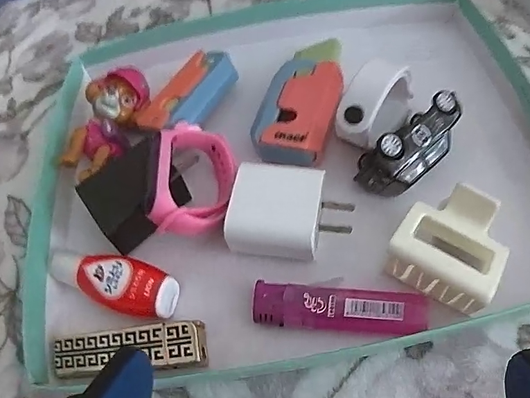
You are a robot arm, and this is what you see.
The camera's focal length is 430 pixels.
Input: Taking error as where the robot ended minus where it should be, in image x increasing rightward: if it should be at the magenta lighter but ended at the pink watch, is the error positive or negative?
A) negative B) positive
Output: A
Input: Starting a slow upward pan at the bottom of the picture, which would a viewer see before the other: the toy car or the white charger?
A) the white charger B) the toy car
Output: A
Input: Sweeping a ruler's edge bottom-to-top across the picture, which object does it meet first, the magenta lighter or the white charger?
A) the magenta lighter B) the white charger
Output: A
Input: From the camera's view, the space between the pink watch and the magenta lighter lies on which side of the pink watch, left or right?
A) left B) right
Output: B
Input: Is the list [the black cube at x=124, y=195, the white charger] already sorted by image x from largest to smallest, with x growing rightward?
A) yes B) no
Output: B
